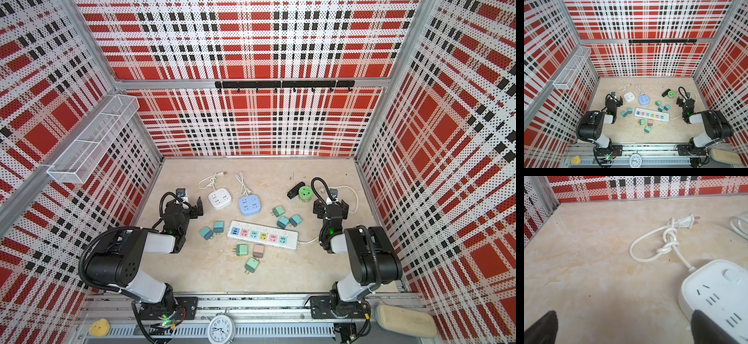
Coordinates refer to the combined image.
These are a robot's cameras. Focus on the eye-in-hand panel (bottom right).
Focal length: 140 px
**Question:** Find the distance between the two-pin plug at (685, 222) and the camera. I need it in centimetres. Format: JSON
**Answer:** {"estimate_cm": 28.5}

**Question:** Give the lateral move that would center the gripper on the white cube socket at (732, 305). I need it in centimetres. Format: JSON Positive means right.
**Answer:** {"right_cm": 12.5}

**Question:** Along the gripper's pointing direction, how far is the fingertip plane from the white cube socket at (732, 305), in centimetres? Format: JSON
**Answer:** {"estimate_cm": 4.6}

